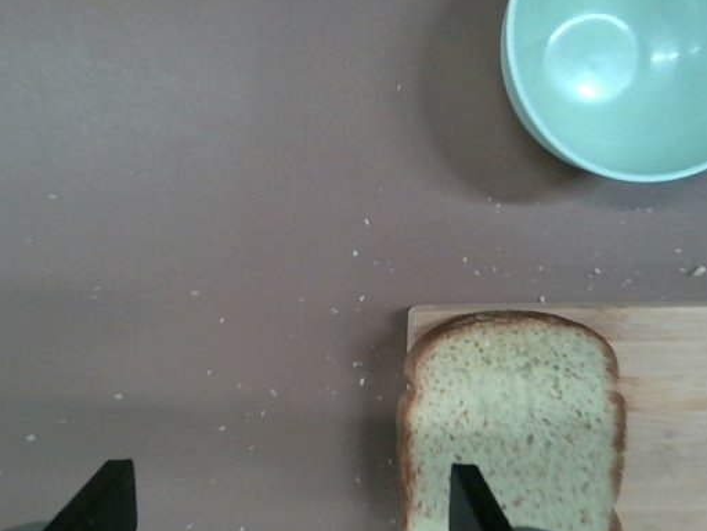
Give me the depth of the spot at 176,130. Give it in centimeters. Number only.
26.6
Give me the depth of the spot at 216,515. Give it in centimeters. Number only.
28.8
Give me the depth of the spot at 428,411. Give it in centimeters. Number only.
25.5
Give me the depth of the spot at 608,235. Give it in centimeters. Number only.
28.0
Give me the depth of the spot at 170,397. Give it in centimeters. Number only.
28.0
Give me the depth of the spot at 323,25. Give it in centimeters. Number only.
26.3
